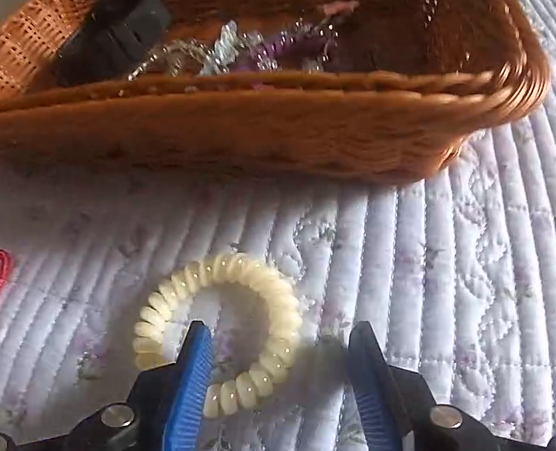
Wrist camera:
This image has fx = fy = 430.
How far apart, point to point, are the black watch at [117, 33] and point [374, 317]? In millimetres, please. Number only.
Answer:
174
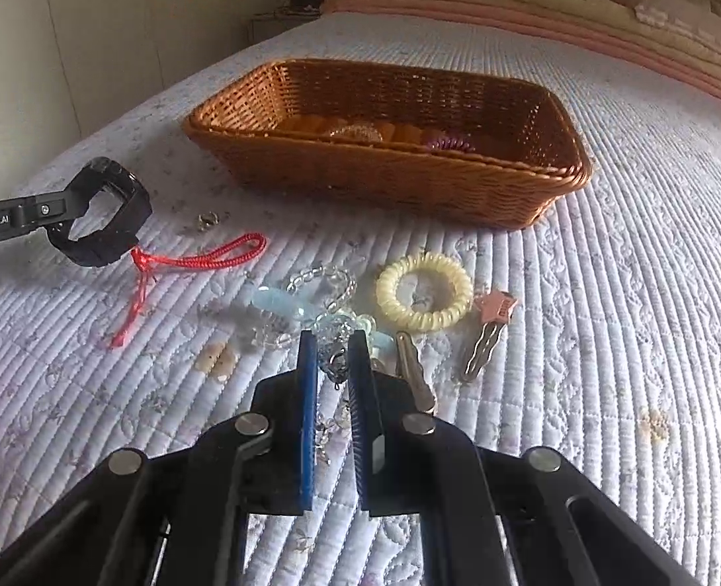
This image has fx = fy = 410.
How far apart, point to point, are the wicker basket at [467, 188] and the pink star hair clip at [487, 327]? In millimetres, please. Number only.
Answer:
87
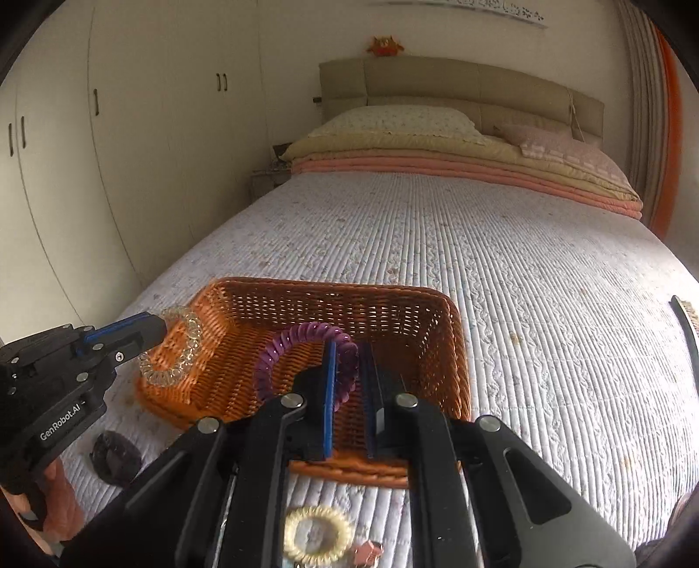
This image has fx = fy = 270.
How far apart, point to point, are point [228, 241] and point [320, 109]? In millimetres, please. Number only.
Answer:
1487
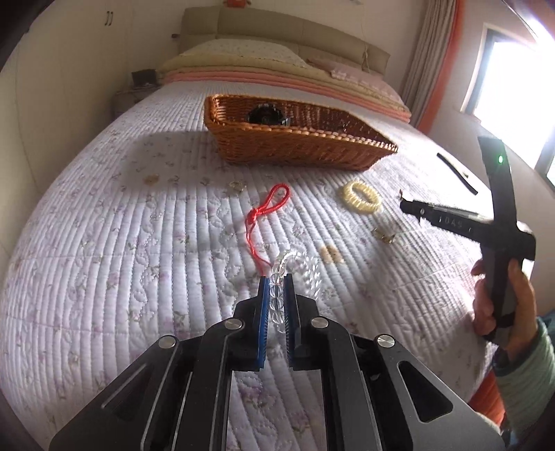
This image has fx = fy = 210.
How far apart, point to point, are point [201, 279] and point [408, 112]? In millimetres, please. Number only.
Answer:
1865
